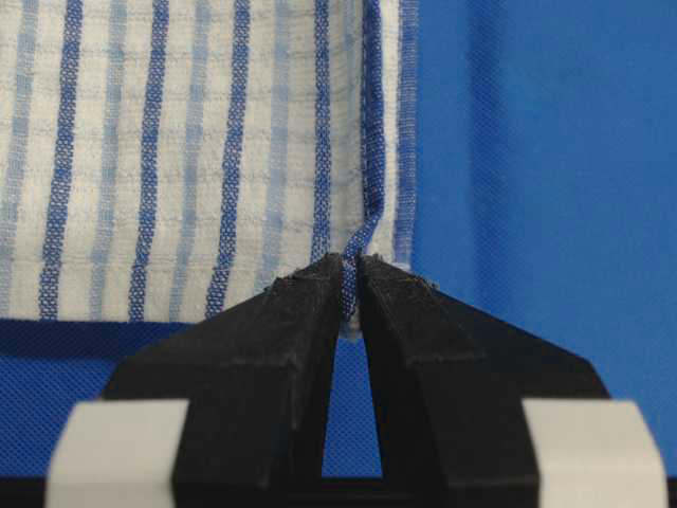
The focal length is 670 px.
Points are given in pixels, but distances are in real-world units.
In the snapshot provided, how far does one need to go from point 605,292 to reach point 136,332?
0.165m

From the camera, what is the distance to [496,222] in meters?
0.245

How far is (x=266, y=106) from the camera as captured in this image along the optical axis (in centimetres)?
22.3

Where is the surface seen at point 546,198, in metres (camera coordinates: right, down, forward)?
(0.081, -0.019, 0.247)

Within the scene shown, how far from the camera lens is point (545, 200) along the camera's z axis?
0.247m

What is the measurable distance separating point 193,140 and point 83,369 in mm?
82

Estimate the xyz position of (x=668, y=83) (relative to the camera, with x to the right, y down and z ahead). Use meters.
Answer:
(0.129, -0.063, 0.254)

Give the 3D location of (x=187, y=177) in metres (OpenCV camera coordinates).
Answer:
(-0.045, -0.023, 0.217)

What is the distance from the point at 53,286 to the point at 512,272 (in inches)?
6.17

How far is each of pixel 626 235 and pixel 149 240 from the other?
16.9cm

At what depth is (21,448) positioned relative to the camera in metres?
0.211

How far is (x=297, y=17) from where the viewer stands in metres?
0.226

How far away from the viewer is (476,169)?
0.245m

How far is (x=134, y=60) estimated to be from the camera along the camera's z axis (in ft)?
0.736

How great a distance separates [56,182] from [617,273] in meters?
0.197

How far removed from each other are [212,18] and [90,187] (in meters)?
0.070

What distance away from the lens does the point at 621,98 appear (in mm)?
251

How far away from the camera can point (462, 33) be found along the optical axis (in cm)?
24.5
